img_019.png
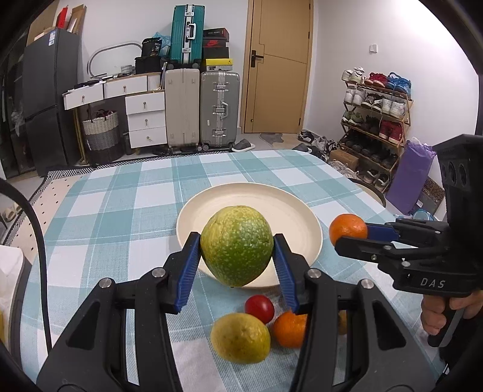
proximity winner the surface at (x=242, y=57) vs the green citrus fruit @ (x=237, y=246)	the green citrus fruit @ (x=237, y=246)
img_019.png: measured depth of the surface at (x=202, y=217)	33 centimeters
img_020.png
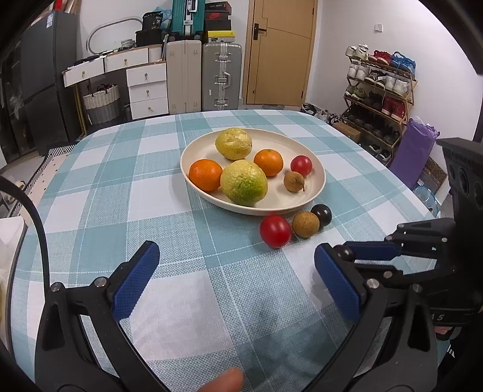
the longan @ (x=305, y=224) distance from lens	20 centimeters
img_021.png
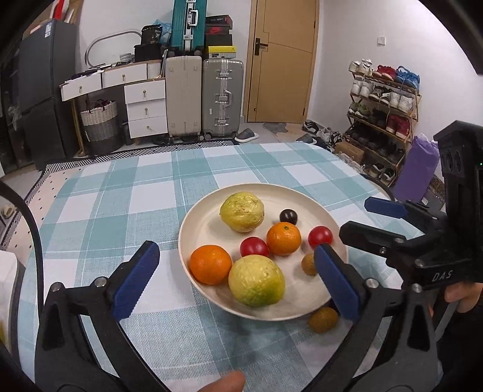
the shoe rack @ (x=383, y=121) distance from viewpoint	133 centimeters
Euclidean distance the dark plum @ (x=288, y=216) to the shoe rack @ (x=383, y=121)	190 centimeters
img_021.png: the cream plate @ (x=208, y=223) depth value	28 centimeters
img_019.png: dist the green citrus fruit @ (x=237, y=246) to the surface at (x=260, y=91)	269 centimeters
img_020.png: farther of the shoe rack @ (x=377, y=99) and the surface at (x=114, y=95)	the surface at (x=114, y=95)
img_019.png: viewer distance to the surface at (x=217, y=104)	182 centimeters
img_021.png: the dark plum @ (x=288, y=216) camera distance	28 centimeters
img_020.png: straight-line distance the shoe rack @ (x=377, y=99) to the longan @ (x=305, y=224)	205 centimeters
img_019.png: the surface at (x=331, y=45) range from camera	186 centimeters
